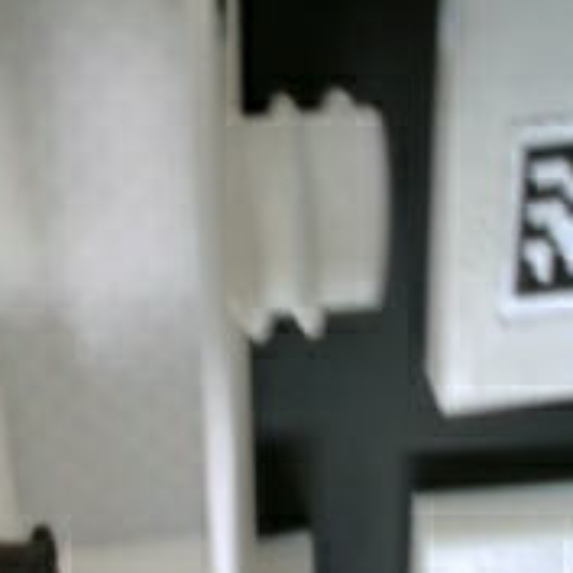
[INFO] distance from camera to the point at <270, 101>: 114 mm
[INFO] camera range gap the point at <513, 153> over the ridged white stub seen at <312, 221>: 27 mm
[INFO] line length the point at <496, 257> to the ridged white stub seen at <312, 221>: 52 mm
